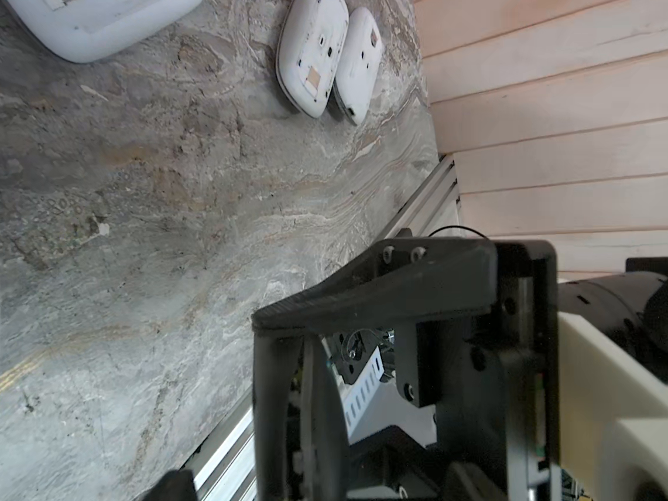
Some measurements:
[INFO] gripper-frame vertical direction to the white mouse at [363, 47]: up
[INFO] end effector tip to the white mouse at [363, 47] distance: 36.0 centimetres
